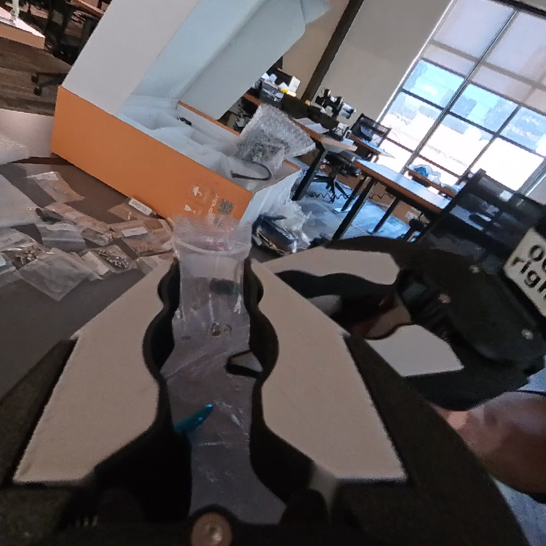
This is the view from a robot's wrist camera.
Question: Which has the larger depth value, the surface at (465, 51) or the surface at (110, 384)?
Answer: surface at (465, 51)

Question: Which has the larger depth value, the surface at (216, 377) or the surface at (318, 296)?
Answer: surface at (216, 377)

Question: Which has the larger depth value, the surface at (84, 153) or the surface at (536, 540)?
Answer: surface at (536, 540)

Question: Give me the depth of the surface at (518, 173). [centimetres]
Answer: 544.0

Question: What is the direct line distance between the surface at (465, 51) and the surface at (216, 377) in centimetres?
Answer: 632.8

